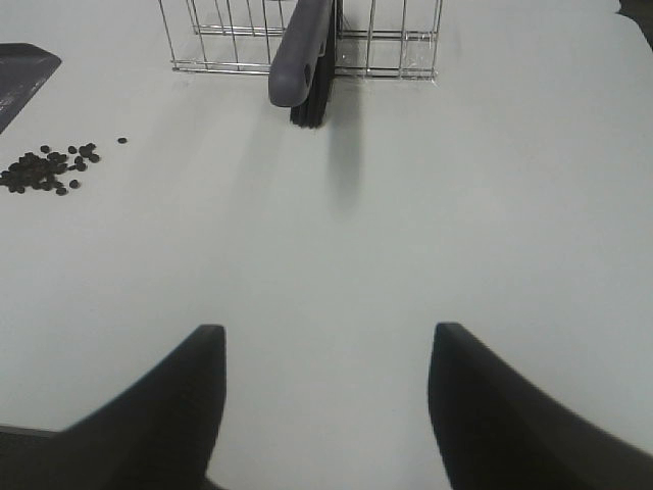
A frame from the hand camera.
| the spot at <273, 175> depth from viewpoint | 47.8 cm. |
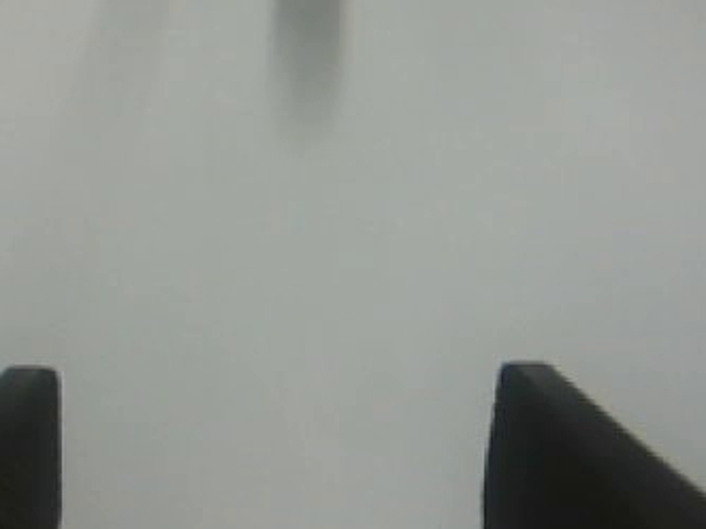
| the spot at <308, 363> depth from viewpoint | 38.3 cm. |
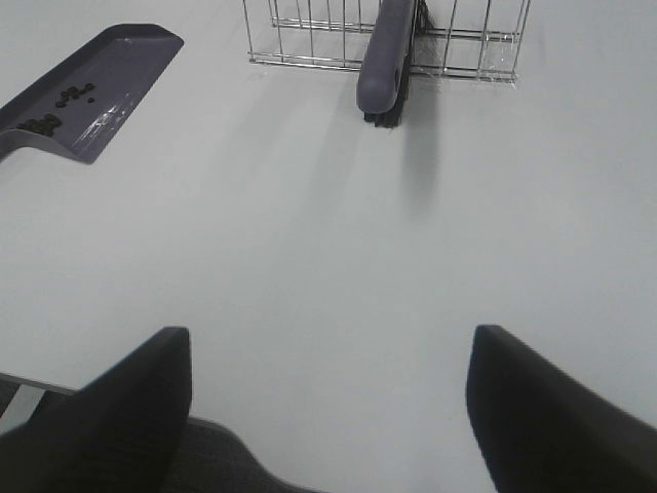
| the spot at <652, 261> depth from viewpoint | 40.2 cm. |
